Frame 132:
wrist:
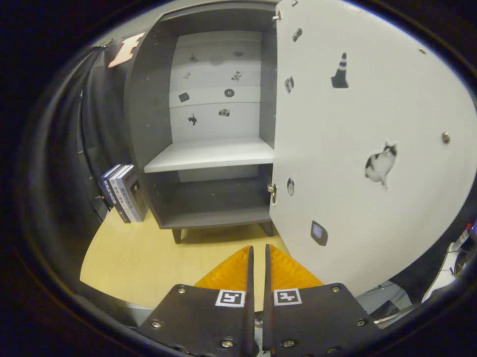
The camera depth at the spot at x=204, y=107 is 57.3 centimeters.
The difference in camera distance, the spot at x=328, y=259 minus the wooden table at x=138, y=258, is -21.4 centimeters.
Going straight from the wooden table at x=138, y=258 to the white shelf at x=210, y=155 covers 46.4 centimeters.
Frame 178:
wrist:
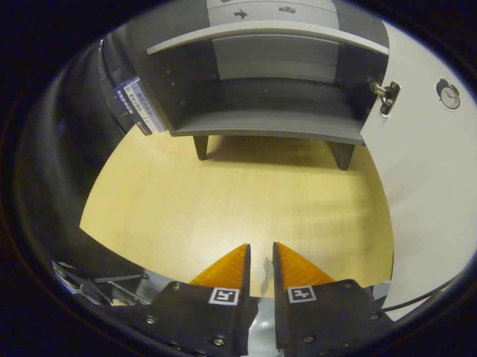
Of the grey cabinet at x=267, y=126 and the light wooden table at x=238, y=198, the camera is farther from the light wooden table.
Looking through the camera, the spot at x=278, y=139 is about 39.2 centimeters away.
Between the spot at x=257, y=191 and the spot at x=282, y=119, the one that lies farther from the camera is the spot at x=257, y=191.
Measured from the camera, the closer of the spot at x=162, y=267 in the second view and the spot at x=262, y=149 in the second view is the spot at x=162, y=267 in the second view.
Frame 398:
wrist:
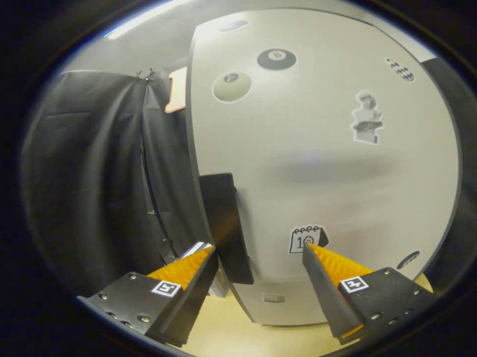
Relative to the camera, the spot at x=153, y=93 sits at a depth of 53.3 centimeters.
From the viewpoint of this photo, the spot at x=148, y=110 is 54.0 centimeters away.
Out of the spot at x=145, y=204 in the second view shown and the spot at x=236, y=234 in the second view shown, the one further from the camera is the spot at x=145, y=204 in the second view shown.
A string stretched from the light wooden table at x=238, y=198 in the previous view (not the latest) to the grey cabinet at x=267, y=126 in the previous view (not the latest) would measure 16.3 centimeters.
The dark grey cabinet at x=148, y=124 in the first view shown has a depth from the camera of 37.9 centimeters.
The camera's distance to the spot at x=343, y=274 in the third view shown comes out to 6.6 centimeters.
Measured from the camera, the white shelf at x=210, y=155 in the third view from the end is 42.7 centimeters away.
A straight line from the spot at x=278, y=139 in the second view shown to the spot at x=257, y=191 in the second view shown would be 17.2 centimeters long.
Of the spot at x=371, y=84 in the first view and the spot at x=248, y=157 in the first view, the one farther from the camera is the spot at x=248, y=157 in the first view.
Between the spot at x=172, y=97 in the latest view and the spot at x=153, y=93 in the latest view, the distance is 14.9 centimeters.
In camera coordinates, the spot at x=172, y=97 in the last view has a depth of 49.1 centimeters.
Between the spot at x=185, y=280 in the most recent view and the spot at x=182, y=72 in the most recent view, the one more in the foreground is the spot at x=185, y=280 in the most recent view.
